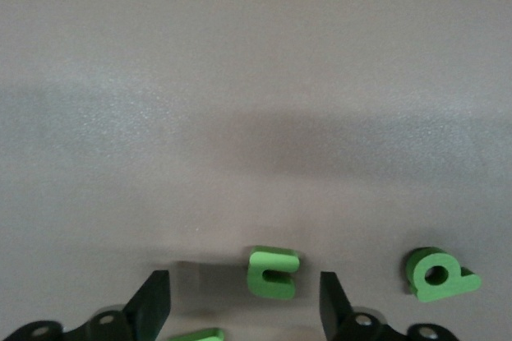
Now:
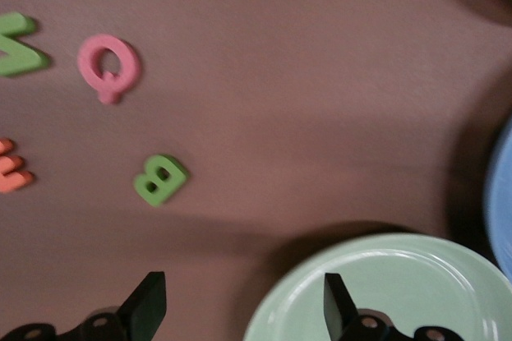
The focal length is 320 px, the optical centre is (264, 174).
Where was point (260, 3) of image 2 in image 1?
[476, 304]
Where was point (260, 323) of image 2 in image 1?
out of view
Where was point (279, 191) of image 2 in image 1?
out of view
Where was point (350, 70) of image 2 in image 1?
out of view
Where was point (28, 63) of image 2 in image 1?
out of view
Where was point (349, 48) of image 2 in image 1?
out of view
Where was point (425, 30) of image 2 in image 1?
out of view
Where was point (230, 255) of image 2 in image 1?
out of view
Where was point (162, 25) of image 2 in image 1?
hidden
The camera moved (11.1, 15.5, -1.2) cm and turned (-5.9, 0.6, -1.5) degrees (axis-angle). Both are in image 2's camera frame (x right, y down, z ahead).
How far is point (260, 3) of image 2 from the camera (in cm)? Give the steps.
In image 1: (476, 304)
Lens distortion: small
With the camera's turn undone = (476, 304) rotated by (5.9, -0.6, 1.5) degrees = (461, 271)
Shift in y = 271 − 3 = 268 px
Pixels from centre = 271 − 174 = 97 px
Depth = (focal length × move down − pixels from centre × move ahead) / shift = (320 × 15.5 − 97 × (-1.2)) / 268 = (4960 − (-116.4)) / 268 = 5076.4 / 268 = 18.9 cm
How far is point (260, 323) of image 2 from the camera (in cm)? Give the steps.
In image 1: out of view, so can't triangulate
Depth by eye ≈ 21.4 cm
